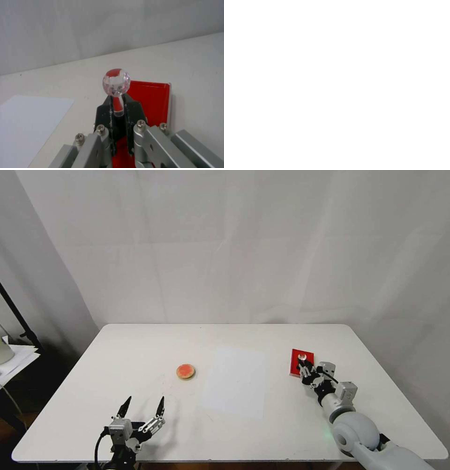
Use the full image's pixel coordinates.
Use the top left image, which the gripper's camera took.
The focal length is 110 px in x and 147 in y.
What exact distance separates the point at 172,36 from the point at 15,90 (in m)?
0.51

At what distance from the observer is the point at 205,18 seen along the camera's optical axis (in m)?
0.33

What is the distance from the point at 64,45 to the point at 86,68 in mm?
123

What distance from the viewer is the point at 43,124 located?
0.22 meters

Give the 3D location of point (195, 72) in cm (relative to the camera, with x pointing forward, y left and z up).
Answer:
(23.7, -17.7, 1.9)

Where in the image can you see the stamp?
[115, 82]

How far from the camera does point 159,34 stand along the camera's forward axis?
358 mm

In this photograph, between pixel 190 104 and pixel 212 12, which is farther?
pixel 212 12

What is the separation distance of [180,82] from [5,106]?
41.8 cm

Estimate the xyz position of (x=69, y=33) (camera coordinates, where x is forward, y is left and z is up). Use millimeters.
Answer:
(387, 145, 132)

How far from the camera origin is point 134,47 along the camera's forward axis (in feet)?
1.27

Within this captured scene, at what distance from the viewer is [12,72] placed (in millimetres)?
473

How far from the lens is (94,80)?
0.30m

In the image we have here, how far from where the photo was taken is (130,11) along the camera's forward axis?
1.105ft

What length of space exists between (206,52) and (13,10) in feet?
1.93

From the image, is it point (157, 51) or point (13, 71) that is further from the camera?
point (13, 71)

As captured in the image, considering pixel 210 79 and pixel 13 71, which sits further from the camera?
pixel 13 71

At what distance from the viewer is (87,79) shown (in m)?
0.31
